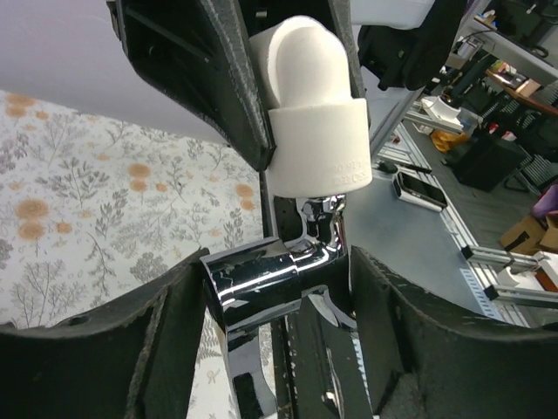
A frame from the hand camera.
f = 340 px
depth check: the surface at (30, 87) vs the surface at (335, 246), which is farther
the surface at (30, 87)
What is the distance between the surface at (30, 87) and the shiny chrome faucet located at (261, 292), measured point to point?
81 centimetres
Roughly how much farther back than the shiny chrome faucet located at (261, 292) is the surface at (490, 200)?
304 centimetres
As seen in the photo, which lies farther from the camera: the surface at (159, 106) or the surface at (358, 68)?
the surface at (159, 106)
